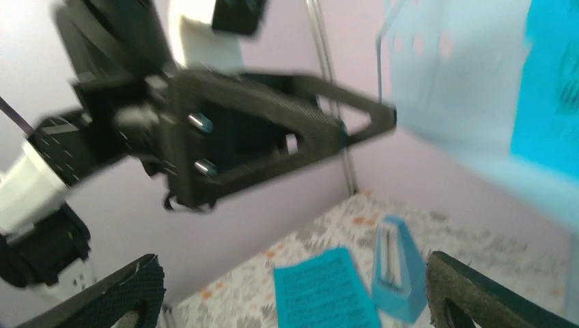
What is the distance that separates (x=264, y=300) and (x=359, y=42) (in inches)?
28.40

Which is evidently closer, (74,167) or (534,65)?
(534,65)

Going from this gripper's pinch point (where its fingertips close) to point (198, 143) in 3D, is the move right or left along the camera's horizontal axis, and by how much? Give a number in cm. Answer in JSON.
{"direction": "left", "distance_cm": 4.5}

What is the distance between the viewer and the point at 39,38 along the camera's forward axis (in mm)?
572

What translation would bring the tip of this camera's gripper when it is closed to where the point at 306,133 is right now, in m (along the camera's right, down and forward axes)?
(0.004, -0.047, 0.021)

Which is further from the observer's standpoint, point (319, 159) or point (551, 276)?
point (551, 276)

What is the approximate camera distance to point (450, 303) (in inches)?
3.16

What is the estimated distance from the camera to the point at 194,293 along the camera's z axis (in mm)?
864

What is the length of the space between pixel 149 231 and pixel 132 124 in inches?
24.97

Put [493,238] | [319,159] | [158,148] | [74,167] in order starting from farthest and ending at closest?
1. [493,238]
2. [74,167]
3. [158,148]
4. [319,159]

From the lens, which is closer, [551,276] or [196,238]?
[551,276]

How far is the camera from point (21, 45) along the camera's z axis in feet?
1.84

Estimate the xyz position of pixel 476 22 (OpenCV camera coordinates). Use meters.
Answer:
(0.120, -0.094, 0.188)

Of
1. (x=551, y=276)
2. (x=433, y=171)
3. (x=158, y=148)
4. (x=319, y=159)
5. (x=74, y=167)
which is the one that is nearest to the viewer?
(x=319, y=159)

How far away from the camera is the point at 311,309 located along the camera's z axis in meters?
0.65

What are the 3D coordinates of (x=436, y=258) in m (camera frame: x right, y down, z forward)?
(0.044, 0.027, 0.087)

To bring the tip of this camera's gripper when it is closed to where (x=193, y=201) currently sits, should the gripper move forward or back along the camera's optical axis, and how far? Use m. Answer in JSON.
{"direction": "forward", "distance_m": 0.045}

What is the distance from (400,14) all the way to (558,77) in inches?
6.51

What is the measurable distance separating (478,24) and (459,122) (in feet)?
0.24

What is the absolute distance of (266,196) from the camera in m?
0.93

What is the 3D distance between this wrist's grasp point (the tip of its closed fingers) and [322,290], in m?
0.65

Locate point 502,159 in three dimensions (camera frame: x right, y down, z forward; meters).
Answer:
(0.130, -0.004, 0.179)

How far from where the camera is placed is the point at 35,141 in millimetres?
242

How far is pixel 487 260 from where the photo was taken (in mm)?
645

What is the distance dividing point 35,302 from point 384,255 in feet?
2.57

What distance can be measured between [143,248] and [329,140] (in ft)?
2.61

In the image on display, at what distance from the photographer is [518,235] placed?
66.0 cm
